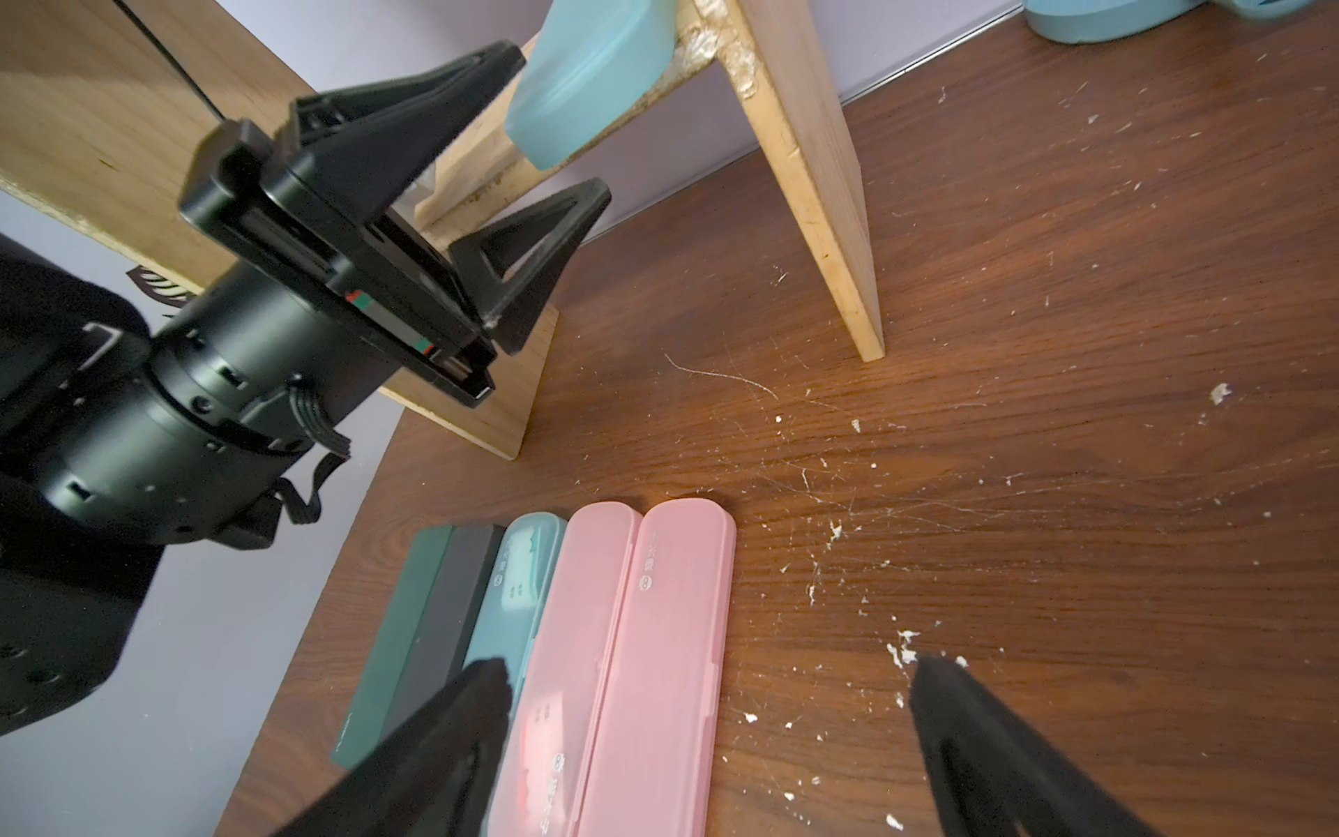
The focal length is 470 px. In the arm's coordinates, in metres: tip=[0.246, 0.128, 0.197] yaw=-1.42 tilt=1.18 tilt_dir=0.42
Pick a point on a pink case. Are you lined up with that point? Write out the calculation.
Pink case: at (648, 782)
Spot straight below the gripper: (909, 747)
Offset right in the picture ≈ -0.139 m
Offset up in the picture ≈ -0.013 m
Picture right, in the arm's axes = (cos(yaw), sin(yaw)) = (cos(-1.42), sin(-1.42)) = (0.150, -0.989)
Picture up, in the arm's axes = (-sin(yaw), cos(yaw)) = (0.989, 0.150)
Move = offset right × picture right + offset up × picture up = -0.139 × (0.150, -0.989) + (-0.013) × (0.989, 0.150) = (-0.034, 0.136) m
New position = tip + move = (0.246, 0.128) + (-0.034, 0.136) = (0.212, 0.264) m
Length of the move = √((-0.034)² + 0.136²) = 0.140 m
Lined up (within 0.02 m)? 0.140 ≥ 0.02, so no
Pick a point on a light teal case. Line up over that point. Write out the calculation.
Light teal case: at (527, 556)
Spot straight below the gripper: (909, 747)
Offset right in the picture ≈ -0.278 m
Offset up in the picture ≈ 0.136 m
Picture right, in the arm's axes = (cos(yaw), sin(yaw)) = (cos(-1.42), sin(-1.42)) = (0.150, -0.989)
Picture up, in the arm's axes = (-sin(yaw), cos(yaw)) = (0.989, 0.150)
Move = offset right × picture right + offset up × picture up = -0.278 × (0.150, -0.989) + 0.136 × (0.989, 0.150) = (0.093, 0.295) m
New position = tip + move = (0.246, 0.128) + (0.093, 0.295) = (0.339, 0.423) m
Length of the move = √(0.093² + 0.295²) = 0.309 m
Lined up before moving (within 0.02 m)? 0.309 ≥ 0.02, so no
